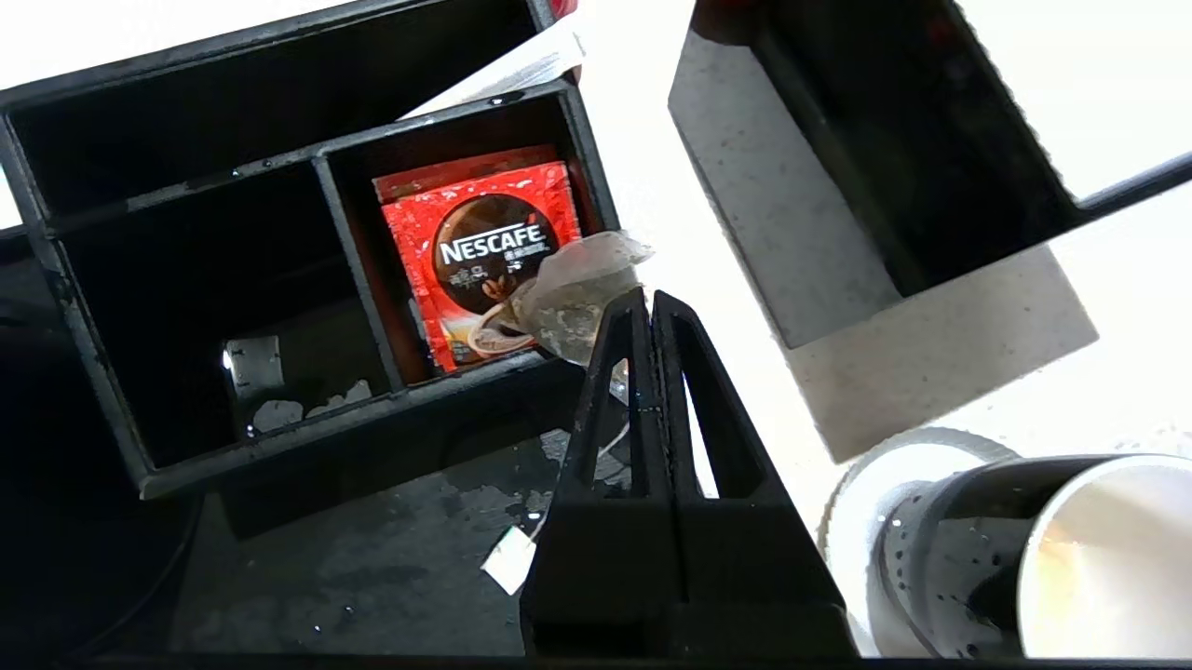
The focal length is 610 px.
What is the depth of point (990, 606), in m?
0.169
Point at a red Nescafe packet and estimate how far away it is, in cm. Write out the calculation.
Location: (478, 229)
Endpoints: (412, 288), (578, 233)
Span in pixels = sqrt((578 - 412)^2 + (288 - 233)^2) = 175 px
True span ≈ 6.2 cm
Distance = focal length * true span / span in pixels = 610 * 6.2 / 175 = 21.6 cm
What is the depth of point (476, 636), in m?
0.232
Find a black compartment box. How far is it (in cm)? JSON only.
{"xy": [196, 154], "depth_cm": 20.8}
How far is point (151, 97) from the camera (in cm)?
18.2
